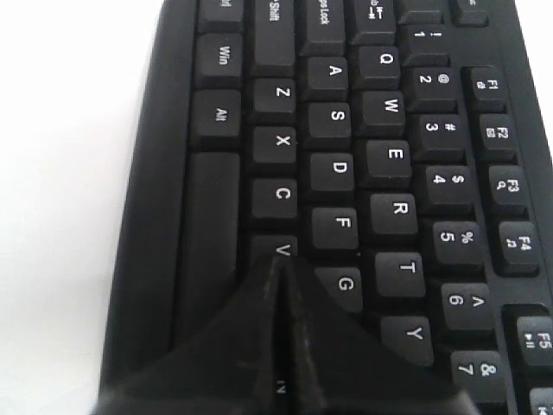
Any idea how wide the space bar is?
Answer:
17 millimetres
How long is the space bar please?
Answer:
52 millimetres
